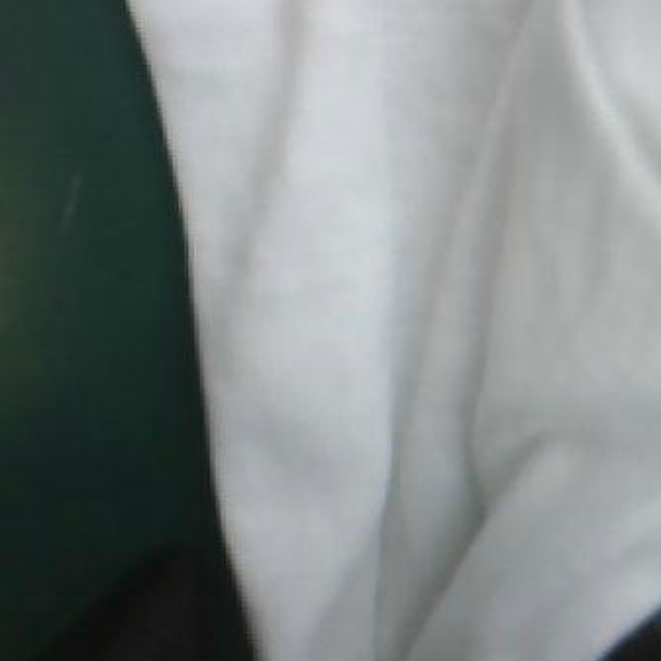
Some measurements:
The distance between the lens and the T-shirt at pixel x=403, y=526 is 118 millimeters.
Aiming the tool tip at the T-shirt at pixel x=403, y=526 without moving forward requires 0 millimeters left and 11 millimeters up.
